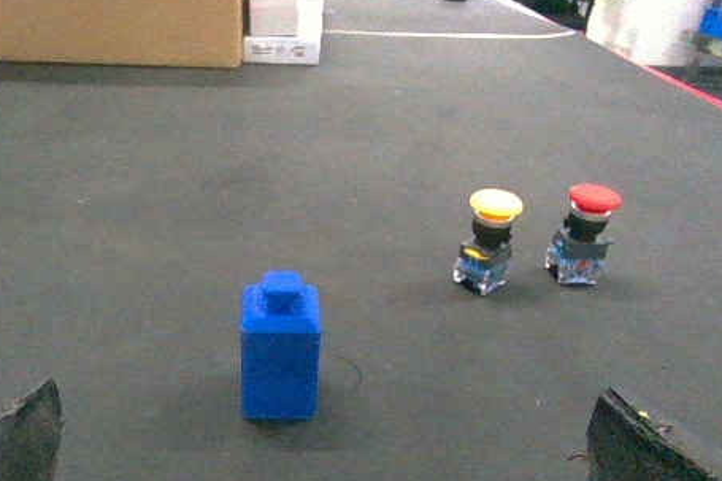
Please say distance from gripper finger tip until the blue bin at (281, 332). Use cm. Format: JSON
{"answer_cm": 25.9}
